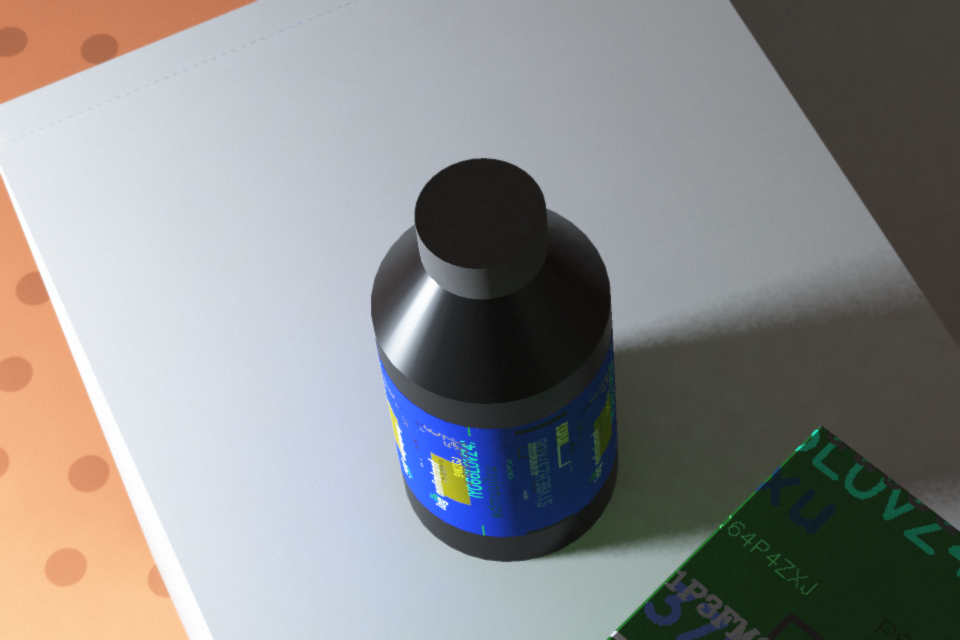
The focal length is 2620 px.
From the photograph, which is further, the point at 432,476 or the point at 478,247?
the point at 432,476

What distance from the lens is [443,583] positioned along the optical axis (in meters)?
0.68

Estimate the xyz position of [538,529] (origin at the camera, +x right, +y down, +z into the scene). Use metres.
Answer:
(0.015, 0.053, 0.669)

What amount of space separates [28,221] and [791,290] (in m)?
0.22

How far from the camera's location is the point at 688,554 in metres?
0.68

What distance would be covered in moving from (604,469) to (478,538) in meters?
0.04

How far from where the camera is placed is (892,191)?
0.92m

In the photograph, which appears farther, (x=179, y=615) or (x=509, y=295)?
(x=179, y=615)

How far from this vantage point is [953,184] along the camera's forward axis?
2.984 feet

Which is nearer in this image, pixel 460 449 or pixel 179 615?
pixel 460 449

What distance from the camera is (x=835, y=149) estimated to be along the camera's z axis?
0.91 metres

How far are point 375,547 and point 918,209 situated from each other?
31.7cm

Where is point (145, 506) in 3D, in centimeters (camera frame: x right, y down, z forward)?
(-10.0, 5.6, 78.4)

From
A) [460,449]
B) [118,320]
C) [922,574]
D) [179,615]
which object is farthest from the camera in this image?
[179,615]

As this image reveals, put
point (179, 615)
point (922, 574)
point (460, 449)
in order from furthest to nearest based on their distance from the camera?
point (179, 615), point (460, 449), point (922, 574)

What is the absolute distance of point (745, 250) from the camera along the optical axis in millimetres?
728

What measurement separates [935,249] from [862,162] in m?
0.06

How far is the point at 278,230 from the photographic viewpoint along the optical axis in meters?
0.74

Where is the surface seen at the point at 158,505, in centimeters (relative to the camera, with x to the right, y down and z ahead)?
(-8.6, 4.9, 69.9)

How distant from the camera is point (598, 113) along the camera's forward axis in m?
0.76

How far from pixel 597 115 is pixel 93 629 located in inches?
13.78

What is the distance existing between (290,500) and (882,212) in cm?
31.8

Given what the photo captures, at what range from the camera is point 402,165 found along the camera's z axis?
2.460 ft
